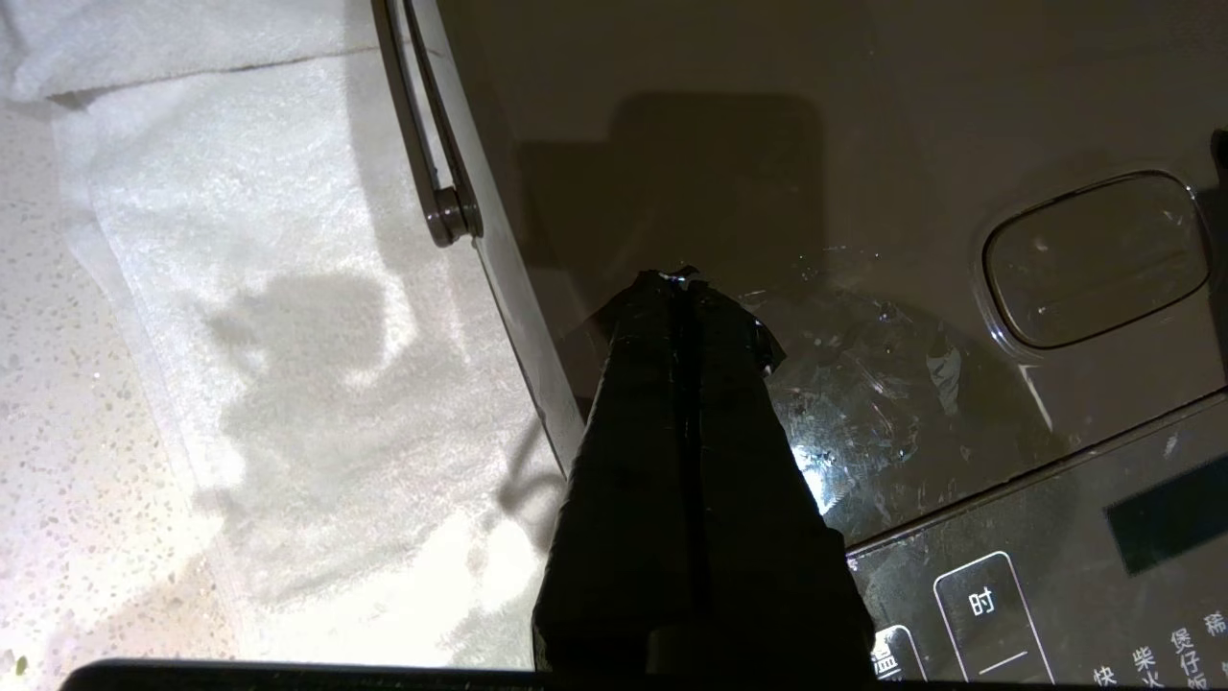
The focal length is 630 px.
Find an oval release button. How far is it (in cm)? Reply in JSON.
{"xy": [1132, 214], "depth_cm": 18.0}
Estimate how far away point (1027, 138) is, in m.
0.18
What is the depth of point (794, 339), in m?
0.16
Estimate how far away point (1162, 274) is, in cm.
17.7
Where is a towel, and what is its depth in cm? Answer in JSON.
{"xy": [360, 454], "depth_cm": 33.2}
